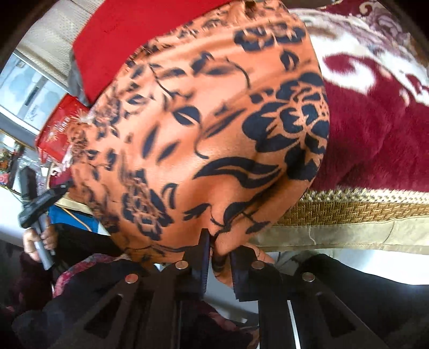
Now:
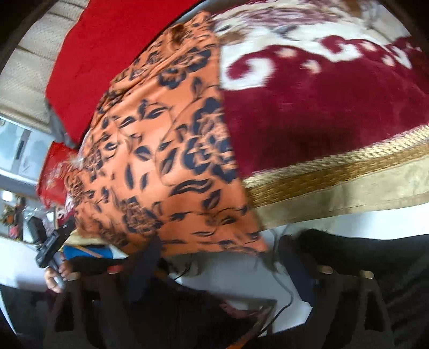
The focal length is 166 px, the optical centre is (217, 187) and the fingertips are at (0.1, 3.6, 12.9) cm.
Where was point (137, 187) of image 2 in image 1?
[152, 158]
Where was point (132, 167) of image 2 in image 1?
[159, 132]
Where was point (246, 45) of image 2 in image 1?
[341, 45]
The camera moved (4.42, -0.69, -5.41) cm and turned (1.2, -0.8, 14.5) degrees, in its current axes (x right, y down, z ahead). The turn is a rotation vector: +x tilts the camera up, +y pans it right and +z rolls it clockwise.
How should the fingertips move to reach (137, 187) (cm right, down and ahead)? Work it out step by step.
Same point in image 1: (152, 158)
Lens distortion: too large to triangulate
Depth by eye ≈ 17.6 cm
Right of the camera ≈ -9.3 cm
Down from the camera ≈ 0.0 cm
Offset = (right, down, depth) - fingertips = (-9.3, 0.0, 17.6) - (0.1, 3.6, 12.9) = (-9.4, -3.6, 4.7) cm
Would the fingertips close on that exact spot? no
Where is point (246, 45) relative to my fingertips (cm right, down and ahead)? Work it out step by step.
Same point in image 1: (341, 45)
Lens distortion: too large to triangulate
Depth by eye ≈ 11.5 cm
Right of the camera ≈ 2.7 cm
Down from the camera ≈ -13.7 cm
Offset = (right, down, depth) - fingertips = (2.7, -13.7, 11.5) - (0.1, 3.6, 12.9) = (2.6, -17.3, -1.4) cm
Would the fingertips close on that exact spot? no
